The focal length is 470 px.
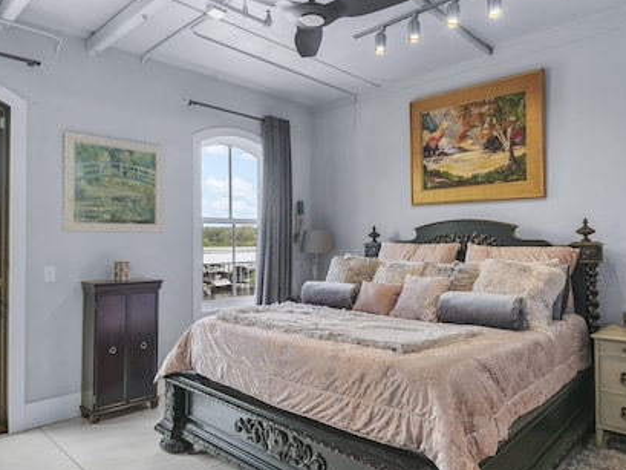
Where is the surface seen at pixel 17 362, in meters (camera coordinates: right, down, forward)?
(-2.20, 0.95, 3.70)

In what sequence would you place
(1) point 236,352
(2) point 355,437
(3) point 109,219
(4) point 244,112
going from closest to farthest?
(2) point 355,437
(1) point 236,352
(3) point 109,219
(4) point 244,112

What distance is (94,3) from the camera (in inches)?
137

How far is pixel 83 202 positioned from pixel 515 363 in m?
3.50

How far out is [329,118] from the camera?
5.64 metres

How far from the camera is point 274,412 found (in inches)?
102

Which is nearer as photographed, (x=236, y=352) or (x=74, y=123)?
(x=236, y=352)

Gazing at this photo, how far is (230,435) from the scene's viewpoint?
2910 mm

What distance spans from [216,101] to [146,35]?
1034mm

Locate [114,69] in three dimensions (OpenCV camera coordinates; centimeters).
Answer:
(-170, -142, 423)

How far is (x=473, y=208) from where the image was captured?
4.27m

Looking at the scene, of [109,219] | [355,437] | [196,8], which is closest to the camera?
[355,437]

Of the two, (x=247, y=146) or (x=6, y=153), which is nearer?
(x=6, y=153)

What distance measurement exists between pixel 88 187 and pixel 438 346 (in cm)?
317

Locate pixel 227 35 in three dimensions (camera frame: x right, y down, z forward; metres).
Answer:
(-0.69, -1.63, 3.96)

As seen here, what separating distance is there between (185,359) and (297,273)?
2459 millimetres

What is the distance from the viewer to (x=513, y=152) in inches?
156

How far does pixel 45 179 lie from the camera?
3.86 m

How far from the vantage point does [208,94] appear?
485 cm

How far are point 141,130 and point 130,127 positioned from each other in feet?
0.31

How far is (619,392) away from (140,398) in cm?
359

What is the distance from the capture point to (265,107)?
5319mm

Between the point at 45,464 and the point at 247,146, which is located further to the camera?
the point at 247,146
